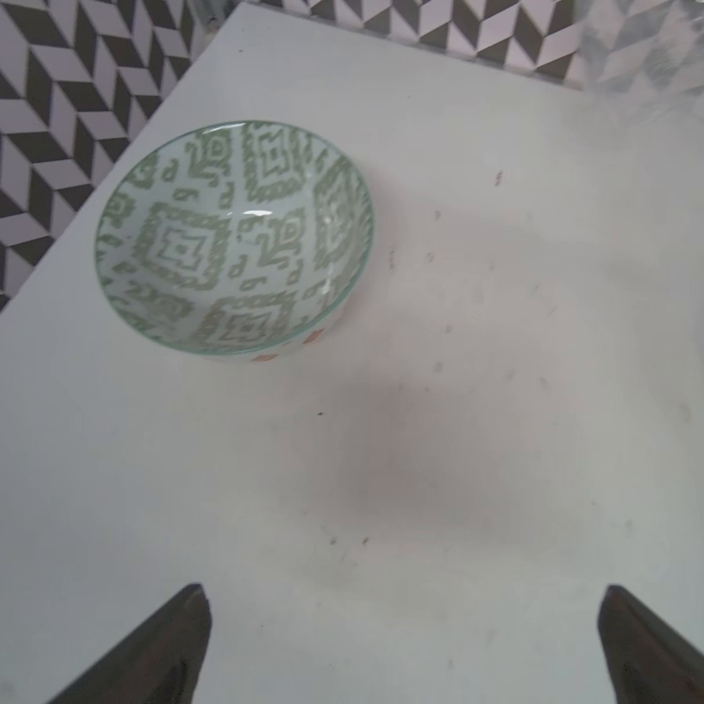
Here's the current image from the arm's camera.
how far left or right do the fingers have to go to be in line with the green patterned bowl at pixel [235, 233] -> left by 0.09m
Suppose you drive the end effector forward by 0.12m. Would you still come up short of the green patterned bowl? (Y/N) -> Y
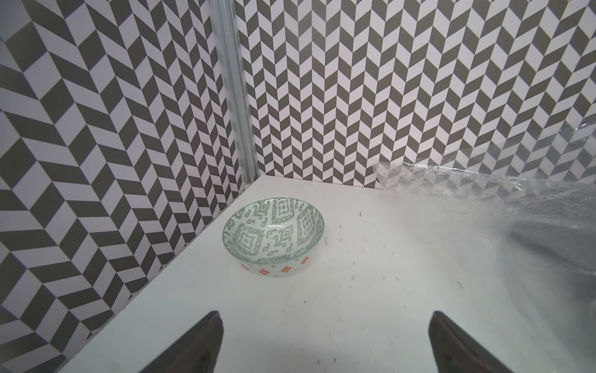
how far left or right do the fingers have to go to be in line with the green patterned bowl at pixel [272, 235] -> left by 0.06m
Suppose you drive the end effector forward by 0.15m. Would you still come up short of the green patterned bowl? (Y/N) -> Y
